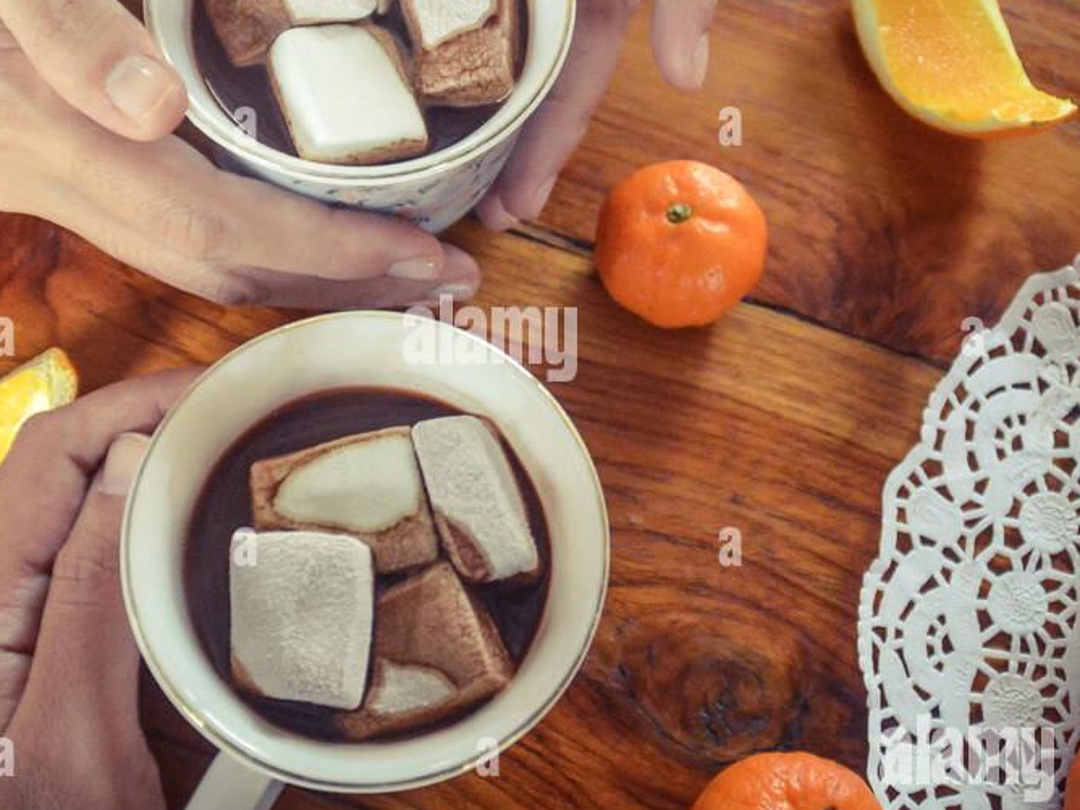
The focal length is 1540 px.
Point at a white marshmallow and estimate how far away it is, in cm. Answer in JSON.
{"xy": [301, 616], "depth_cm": 27.1}
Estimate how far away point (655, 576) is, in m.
0.335
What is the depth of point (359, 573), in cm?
27.5
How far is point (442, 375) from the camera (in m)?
0.286
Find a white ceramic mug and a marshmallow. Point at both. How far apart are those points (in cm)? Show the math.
White ceramic mug: pixel (172, 610), depth ≈ 26.8 cm
Marshmallow: pixel (350, 497), depth ≈ 28.0 cm
Difference across the image ≈ 3.5 cm
Depth difference = 28.0 - 26.8 = 1.2 cm
Straight-line distance = √(difference across the image² + depth difference²) = √(3.5² + 1.2²) = 3.7 cm
